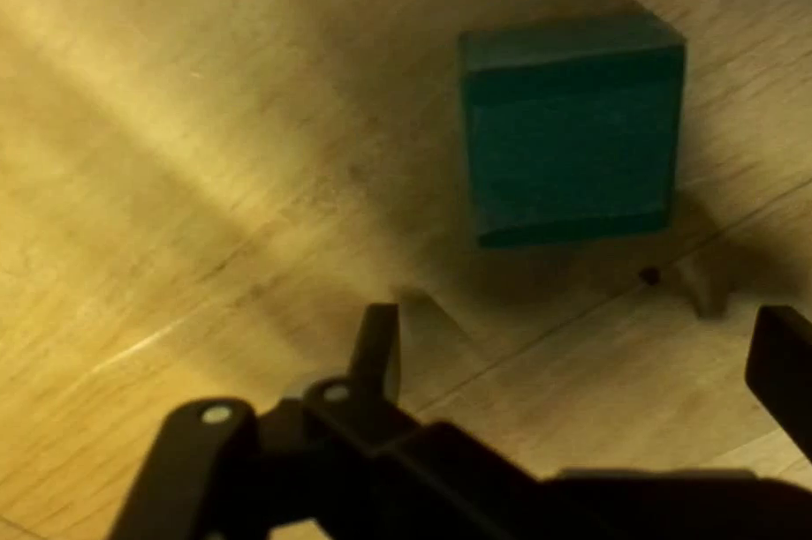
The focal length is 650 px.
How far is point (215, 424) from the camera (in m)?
0.10
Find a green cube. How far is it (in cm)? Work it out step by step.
Pixel: (574, 146)
Edge pixels: (464, 136), (681, 116)
Size in the image = √((681 - 464)² + (136 - 116)²) = 218 px
Physical size ≈ 4.0 cm
Depth = focal length × physical size / size in the image = 650 × 4.0 / 218 = 11.9 cm
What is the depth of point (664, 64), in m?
0.11
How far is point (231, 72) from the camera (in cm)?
14.3
